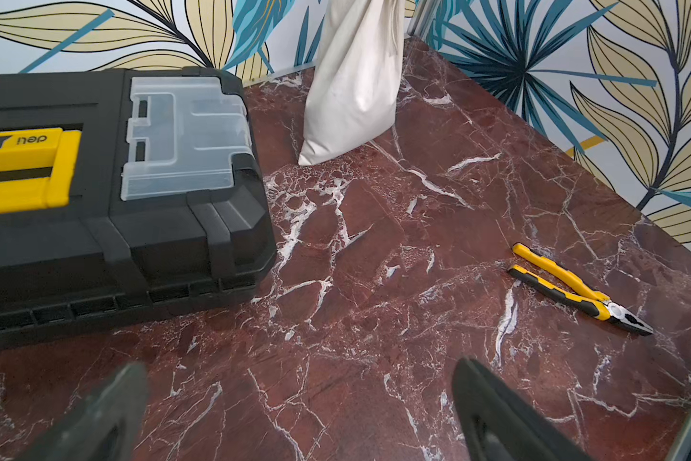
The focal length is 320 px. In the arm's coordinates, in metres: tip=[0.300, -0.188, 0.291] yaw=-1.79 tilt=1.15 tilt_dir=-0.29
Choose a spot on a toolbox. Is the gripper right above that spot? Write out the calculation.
Toolbox: at (51, 207)
Going straight down, the gripper lands at: (255, 437)
Offset right in the picture ~ -0.159 m
Offset up in the picture ~ 0.110 m
Picture right, in the arm's axes = (cos(yaw), sin(yaw)) = (cos(-1.79), sin(-1.79)) = (-0.217, -0.976)
Picture up, in the arm's axes = (-sin(yaw), cos(yaw)) = (0.976, -0.217)
Move = offset right * picture right + offset up * picture up = -0.159 * (-0.217, -0.976) + 0.110 * (0.976, -0.217) = (0.142, 0.131) m
New position = tip + move = (0.300, -0.188) + (0.142, 0.131) = (0.442, -0.057) m
Distance to move = sqrt(0.142**2 + 0.131**2) = 0.193 m
Lined up (within 0.02 m)? 0.193 >= 0.02, so no
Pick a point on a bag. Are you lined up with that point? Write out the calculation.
Bag: at (357, 69)
Going straight down, the gripper lands at: (255, 437)
Offset right in the picture ~ 0.092 m
Offset up in the picture ~ 0.342 m
Picture right, in the arm's axes = (cos(yaw), sin(yaw)) = (cos(-1.79), sin(-1.79)) = (-0.217, -0.976)
Picture up, in the arm's axes = (-sin(yaw), cos(yaw)) = (0.976, -0.217)
Move = offset right * picture right + offset up * picture up = 0.092 * (-0.217, -0.976) + 0.342 * (0.976, -0.217) = (0.314, -0.164) m
New position = tip + move = (0.300, -0.188) + (0.314, -0.164) = (0.614, -0.352) m
Distance to move = sqrt(0.314**2 + (-0.164)**2) = 0.354 m
Lined up (within 0.02 m)? 0.354 >= 0.02, so no
